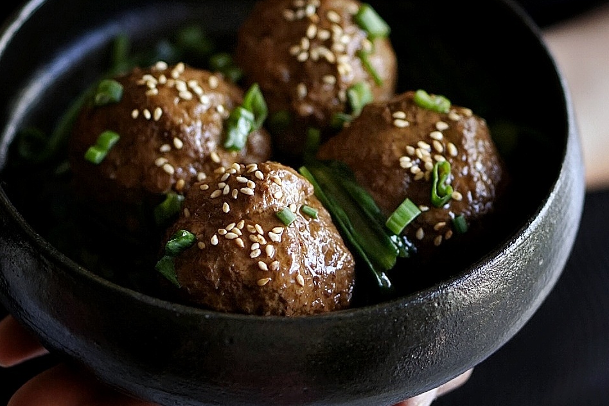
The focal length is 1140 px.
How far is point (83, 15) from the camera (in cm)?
35.0
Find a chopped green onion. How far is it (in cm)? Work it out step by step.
Location: (245, 119)
Edge pixels: (228, 150), (259, 85)
Apparent size = sqrt((259 - 228)**2 + (150 - 85)**2) = 72 px
True size ~ 1.8 cm
Depth = focal length * true size / apparent size = 1140 * 1.8 / 72 = 28.5 cm
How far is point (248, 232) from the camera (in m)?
0.260
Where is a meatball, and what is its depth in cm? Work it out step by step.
Location: (157, 138)
Edge pixels: (74, 182), (242, 94)
Apparent size = sqrt((242 - 74)**2 + (182 - 94)**2) = 190 px
True size ~ 4.9 cm
Depth = focal length * true size / apparent size = 1140 * 4.9 / 190 = 29.4 cm
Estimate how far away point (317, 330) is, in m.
0.242
